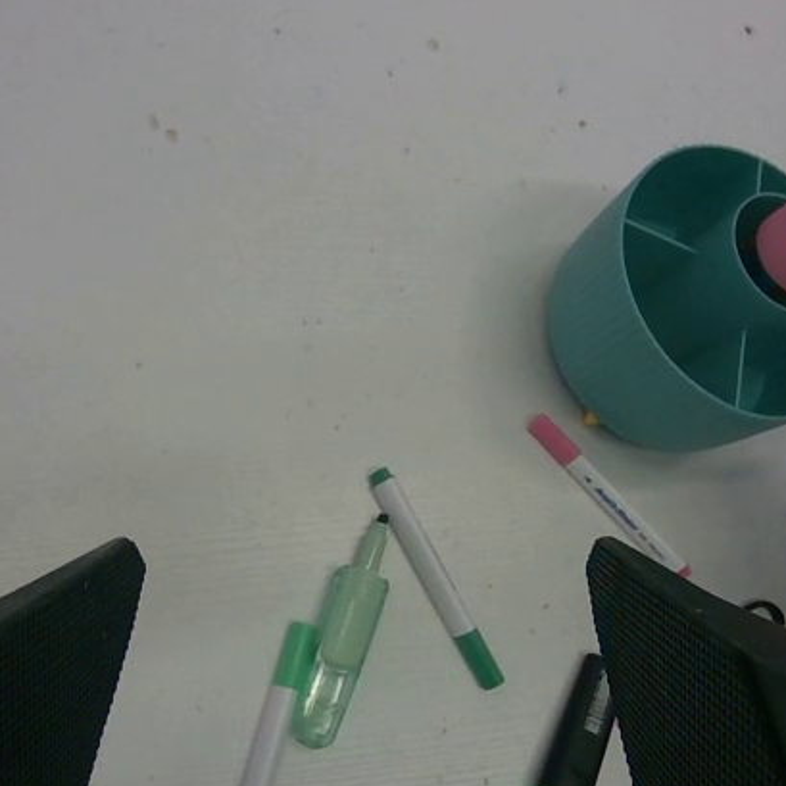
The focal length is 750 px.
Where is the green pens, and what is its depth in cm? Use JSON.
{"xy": [433, 577], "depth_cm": 37.6}
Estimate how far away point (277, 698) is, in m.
0.342
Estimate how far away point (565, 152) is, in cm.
47.6
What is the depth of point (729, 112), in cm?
53.0
